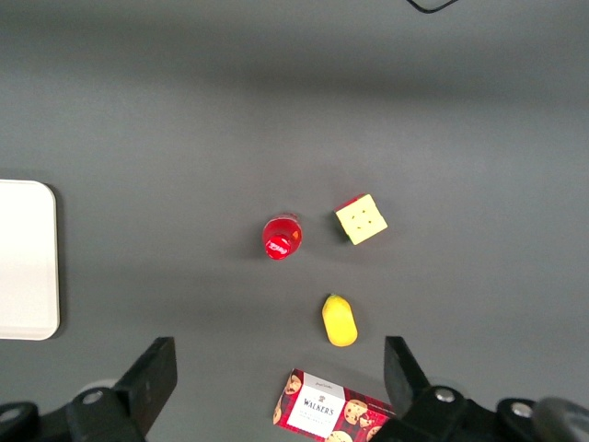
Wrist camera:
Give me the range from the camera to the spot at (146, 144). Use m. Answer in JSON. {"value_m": 0.556}
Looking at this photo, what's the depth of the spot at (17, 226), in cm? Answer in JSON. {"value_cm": 56.7}
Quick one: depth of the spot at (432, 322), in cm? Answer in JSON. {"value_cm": 58.6}
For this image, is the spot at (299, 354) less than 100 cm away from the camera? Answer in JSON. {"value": true}
